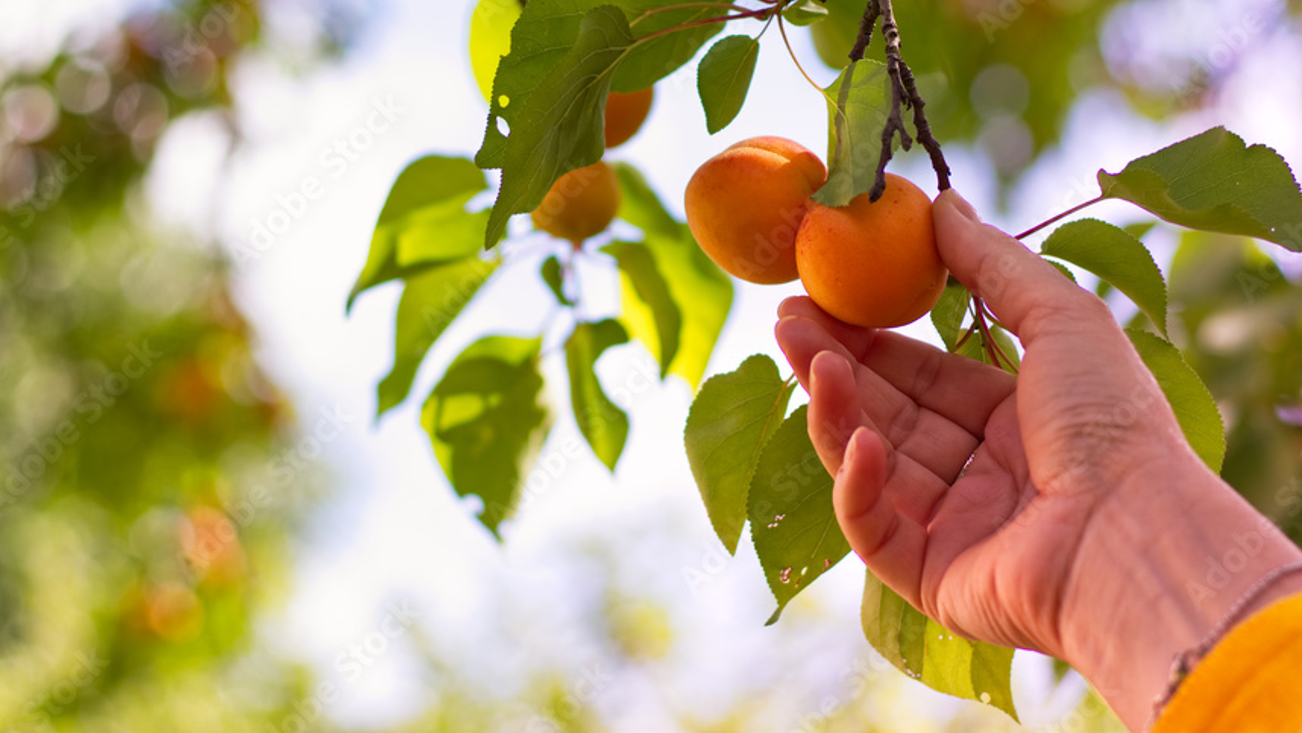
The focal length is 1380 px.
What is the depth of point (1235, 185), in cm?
43.3
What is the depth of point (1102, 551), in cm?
45.6
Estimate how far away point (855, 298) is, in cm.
45.1
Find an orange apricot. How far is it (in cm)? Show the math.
Pixel: (873, 257)
Edges: (798, 270), (935, 248)
Apparent size = √((935 - 798)² + (270 - 248)²) = 139 px
Real size ≈ 4.5 cm
Depth = focal length · real size / apparent size = 1380 · 4.5 / 139 = 44.7 cm
